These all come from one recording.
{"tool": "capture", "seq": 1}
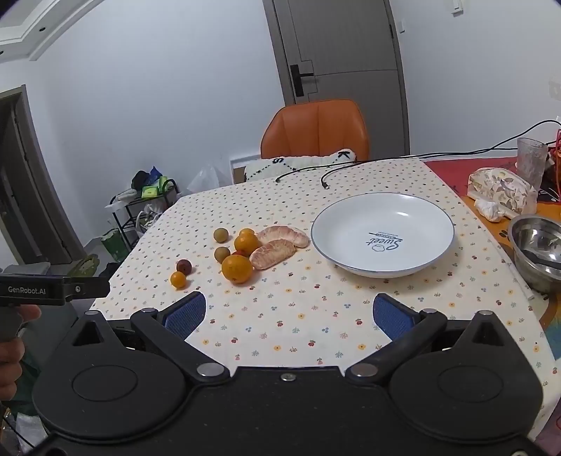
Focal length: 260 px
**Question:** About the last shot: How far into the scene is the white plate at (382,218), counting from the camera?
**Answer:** 1.4 ft or so.

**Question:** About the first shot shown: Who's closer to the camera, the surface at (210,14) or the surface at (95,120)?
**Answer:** Should be the surface at (210,14).

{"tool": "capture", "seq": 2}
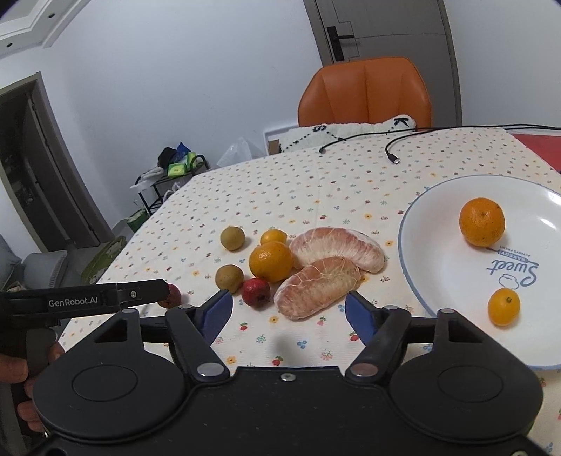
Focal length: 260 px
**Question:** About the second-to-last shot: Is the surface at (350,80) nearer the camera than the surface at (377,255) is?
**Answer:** no

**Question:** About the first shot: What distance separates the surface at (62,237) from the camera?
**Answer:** About 6.9 ft from the camera.

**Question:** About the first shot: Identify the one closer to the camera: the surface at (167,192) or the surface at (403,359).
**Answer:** Should be the surface at (403,359).

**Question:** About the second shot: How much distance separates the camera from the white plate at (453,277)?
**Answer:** 0.6 ft.

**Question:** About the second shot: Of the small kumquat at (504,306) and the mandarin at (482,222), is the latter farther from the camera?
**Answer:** yes

